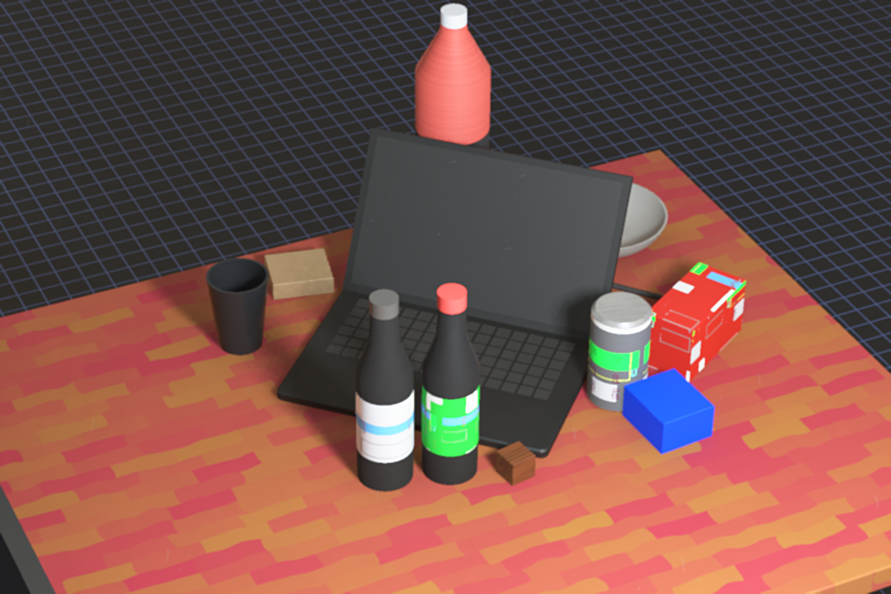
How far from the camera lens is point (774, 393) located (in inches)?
106.68

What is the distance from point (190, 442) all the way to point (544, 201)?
1.624 feet

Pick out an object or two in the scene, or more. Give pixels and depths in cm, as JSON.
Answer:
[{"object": "bottle", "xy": [450, 394], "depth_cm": 250.4}, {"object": "block", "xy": [515, 463], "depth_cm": 255.9}]

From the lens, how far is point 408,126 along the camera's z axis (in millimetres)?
4613

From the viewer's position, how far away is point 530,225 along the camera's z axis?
278.2cm

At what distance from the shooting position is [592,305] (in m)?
2.640

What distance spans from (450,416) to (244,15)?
2.575 meters

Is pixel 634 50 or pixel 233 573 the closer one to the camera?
pixel 233 573

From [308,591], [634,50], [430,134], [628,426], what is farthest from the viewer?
[634,50]

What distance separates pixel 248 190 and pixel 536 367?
1.783 metres

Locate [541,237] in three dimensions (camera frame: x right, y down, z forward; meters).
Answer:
(0.110, -0.069, 2.779)

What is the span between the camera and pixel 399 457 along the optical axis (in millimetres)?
2543

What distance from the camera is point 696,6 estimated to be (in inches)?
197.22

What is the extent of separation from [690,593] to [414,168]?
25.64 inches

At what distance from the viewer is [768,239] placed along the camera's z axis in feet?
14.138

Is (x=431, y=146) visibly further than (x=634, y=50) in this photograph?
No

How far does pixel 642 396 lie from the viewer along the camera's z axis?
263.4 cm

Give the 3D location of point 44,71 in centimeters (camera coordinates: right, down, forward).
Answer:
(-79.1, -44.5, 477.1)
